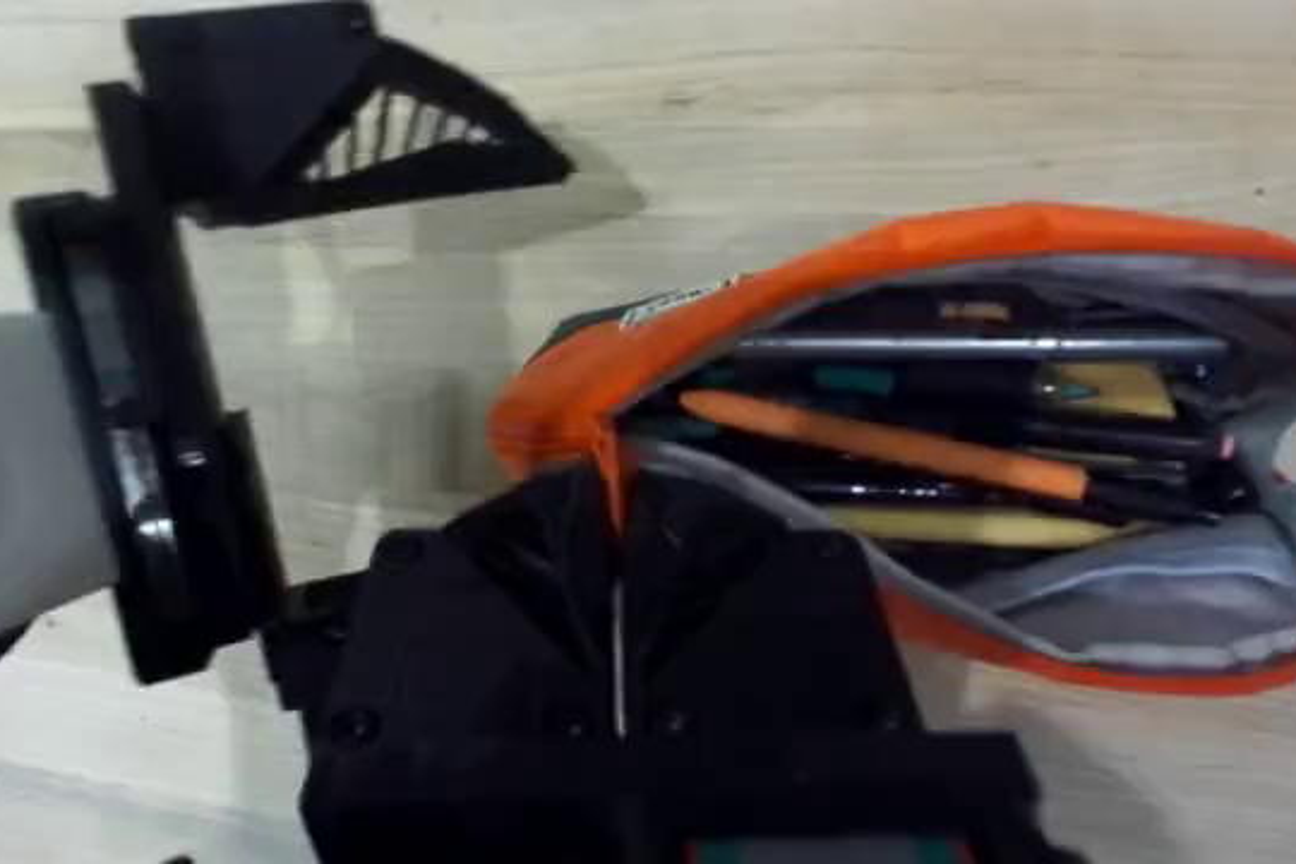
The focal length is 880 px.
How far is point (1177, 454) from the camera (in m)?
0.238
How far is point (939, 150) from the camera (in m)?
0.288
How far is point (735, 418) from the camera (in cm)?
25.2
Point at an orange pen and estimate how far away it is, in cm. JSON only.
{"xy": [889, 445], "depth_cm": 24.8}
